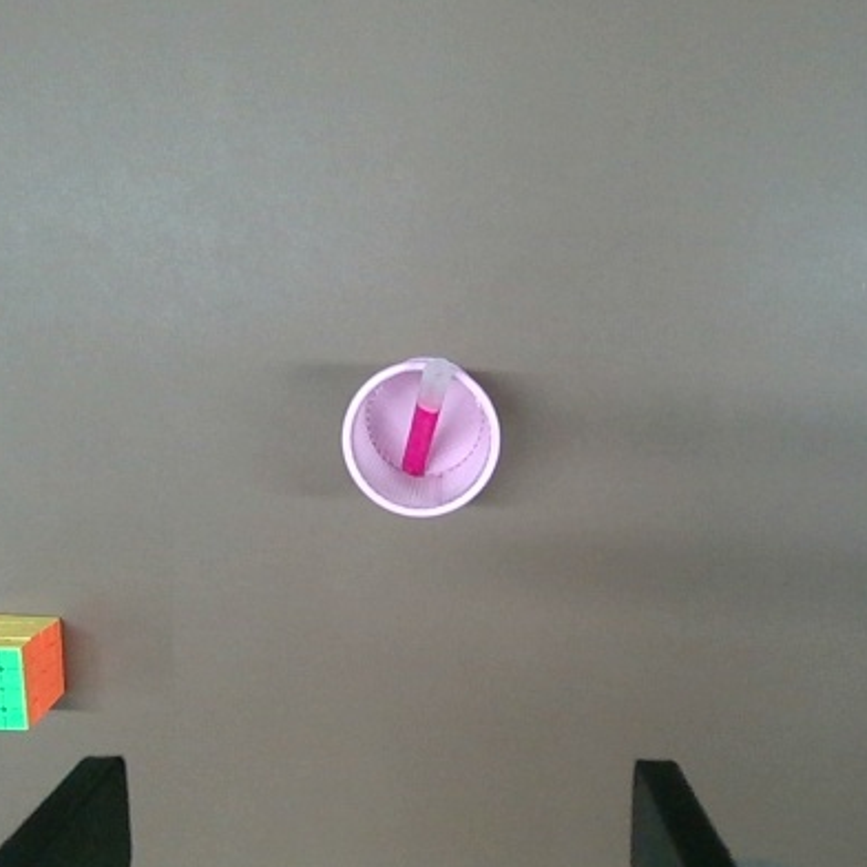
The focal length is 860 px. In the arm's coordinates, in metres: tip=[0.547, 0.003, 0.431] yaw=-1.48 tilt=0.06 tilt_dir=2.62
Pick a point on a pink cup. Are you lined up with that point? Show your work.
Pink cup: at (461, 483)
Where the gripper would land: (437, 515)
Gap right in the image ≈ 0.013 m
Gap up in the image ≈ 0.015 m
Image right, in the arm's axes = (cos(yaw), sin(yaw)) = (cos(-1.48), sin(-1.48)) = (0.091, -0.996)
Image up, in the arm's axes = (-sin(yaw), cos(yaw)) = (0.996, 0.091)
Move = gap right · image right + gap up · image up = 0.013 · (0.091, -0.996) + 0.015 · (0.996, 0.091) = (0.016, -0.012) m
Target = tip + move = (0.547, 0.003) + (0.016, -0.012) = (0.563, -0.009) m
Length of the move = √(0.016² + (-0.012)²) = 0.02000 m
Lined up (within 0.02 m)? 0.02000 ≥ 0.02, so no
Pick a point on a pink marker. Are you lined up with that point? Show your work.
Pink marker: at (436, 377)
Where the gripper would land: (437, 515)
Gap right in the image ≈ 0.002 m
Gap up in the image ≈ 0.080 m
Image right, in the arm's axes = (cos(yaw), sin(yaw)) = (cos(-1.48), sin(-1.48)) = (0.091, -0.996)
Image up, in the arm's axes = (-sin(yaw), cos(yaw)) = (0.996, 0.091)
Move = gap right · image right + gap up · image up = 0.002 · (0.091, -0.996) + 0.080 · (0.996, 0.091) = (0.080, 0.005) m
Target = tip + move = (0.547, 0.003) + (0.080, 0.005) = (0.627, 0.008) m
Length of the move = √(0.080² + 0.005²) = 0.080 m
Lined up (within 0.02 m)? 0.080 ≥ 0.02, so no
